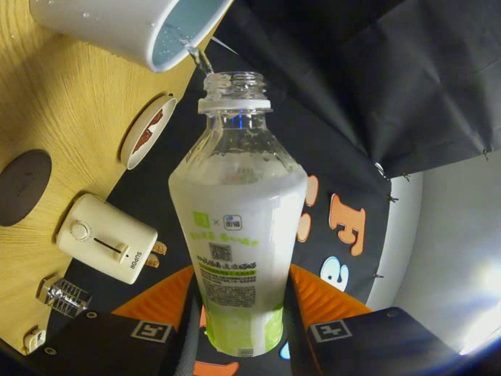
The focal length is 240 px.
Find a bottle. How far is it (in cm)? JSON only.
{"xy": [235, 182], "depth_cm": 7.9}
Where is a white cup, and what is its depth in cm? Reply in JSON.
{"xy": [136, 1], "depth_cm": 5.9}
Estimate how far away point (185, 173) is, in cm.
8.6
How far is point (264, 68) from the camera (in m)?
0.98
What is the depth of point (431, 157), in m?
1.16
